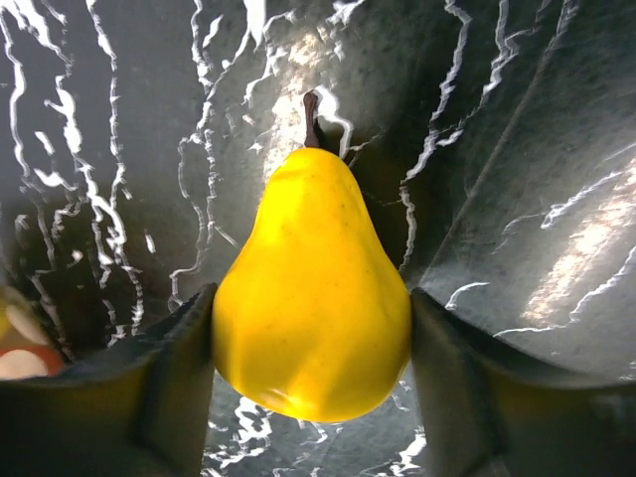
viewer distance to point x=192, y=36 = 5.5 inches
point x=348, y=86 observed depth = 5.2 inches
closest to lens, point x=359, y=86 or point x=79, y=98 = Point x=359, y=86
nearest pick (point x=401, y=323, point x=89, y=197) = Point x=401, y=323
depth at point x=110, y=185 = 7.5 inches
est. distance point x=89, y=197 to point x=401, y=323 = 6.8 inches
